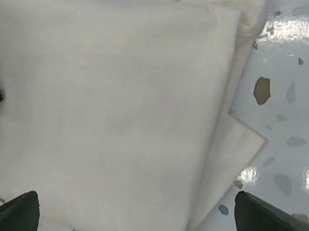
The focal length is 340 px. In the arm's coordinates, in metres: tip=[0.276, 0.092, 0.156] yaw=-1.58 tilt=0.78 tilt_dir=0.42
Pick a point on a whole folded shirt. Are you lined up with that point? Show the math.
Whole folded shirt: pixel (106, 102)
Spot straight below the gripper: (198, 155)
Error right in the picture ≈ -0.075 m
Error up in the picture ≈ 0.040 m
Picture right, in the arm's axes = (cos(yaw), sin(yaw)) = (cos(-1.58), sin(-1.58)) = (-0.009, -1.000)
Picture up, in the arm's axes = (-sin(yaw), cos(yaw)) = (1.000, -0.009)
Move = error right * picture right + error up * picture up = -0.075 * (-0.009, -1.000) + 0.040 * (1.000, -0.009) = (0.041, 0.075) m
Target = tip + move = (0.276, 0.092) + (0.041, 0.075) = (0.317, 0.167) m
Distance to move = sqrt(0.041^2 + 0.075^2) = 0.085 m
Lined up (within 0.02 m)? 0.085 >= 0.02, so no
